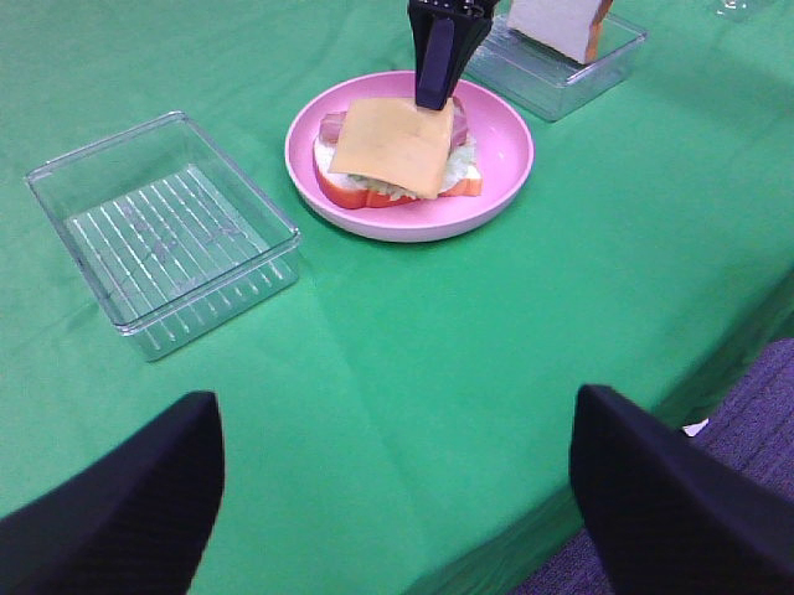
the yellow cheese slice @ (392, 141) approach depth from the jaw tips	39.5 cm.
